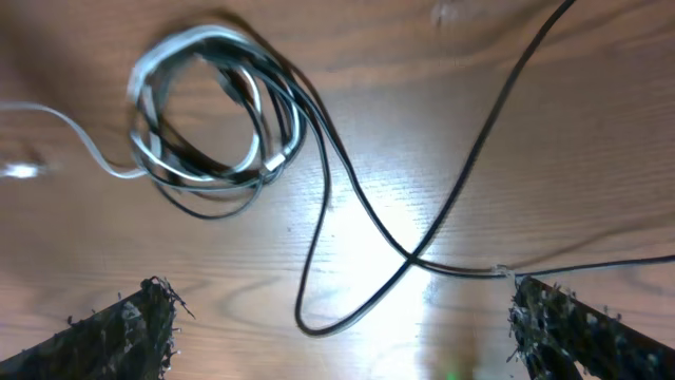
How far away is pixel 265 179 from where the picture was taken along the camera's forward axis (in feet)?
1.053

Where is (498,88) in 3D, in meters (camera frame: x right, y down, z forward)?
(0.121, -0.074, 0.252)

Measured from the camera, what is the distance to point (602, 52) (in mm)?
230

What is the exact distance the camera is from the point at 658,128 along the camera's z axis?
0.243 meters

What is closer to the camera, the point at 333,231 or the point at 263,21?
the point at 263,21

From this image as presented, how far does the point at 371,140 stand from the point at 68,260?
1.343 ft

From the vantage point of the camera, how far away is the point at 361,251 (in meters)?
0.335

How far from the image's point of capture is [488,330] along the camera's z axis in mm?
346

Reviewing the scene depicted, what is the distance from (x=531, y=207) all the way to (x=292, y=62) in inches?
9.03

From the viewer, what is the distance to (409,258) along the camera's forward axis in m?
0.327

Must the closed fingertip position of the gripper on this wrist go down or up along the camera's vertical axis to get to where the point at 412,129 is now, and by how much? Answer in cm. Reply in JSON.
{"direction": "up", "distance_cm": 8.3}

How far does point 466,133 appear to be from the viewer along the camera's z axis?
0.883 feet

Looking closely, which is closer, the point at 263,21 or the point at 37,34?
the point at 263,21

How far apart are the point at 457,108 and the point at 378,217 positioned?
11.7 centimetres

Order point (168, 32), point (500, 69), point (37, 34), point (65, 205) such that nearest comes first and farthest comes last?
point (500, 69) < point (168, 32) < point (37, 34) < point (65, 205)

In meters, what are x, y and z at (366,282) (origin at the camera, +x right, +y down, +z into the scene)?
(0.033, 0.096, 0.349)

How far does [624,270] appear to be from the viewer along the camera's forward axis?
292 mm

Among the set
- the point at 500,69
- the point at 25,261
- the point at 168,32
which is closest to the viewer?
the point at 500,69

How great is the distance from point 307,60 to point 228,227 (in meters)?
0.186

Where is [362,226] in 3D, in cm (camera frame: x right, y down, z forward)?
(2.6, 3.6, 32.2)

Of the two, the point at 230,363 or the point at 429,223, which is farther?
the point at 230,363

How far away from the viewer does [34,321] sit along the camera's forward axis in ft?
1.617

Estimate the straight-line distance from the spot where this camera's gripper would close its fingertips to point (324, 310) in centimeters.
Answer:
29.9

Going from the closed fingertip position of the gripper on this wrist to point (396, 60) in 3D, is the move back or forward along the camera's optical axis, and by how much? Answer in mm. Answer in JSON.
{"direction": "forward", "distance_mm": 162}

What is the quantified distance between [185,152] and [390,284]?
239 mm

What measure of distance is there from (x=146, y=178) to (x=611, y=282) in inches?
17.67

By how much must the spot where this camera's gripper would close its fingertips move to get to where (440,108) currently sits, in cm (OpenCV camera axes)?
(8.2, -9.7, 17.0)
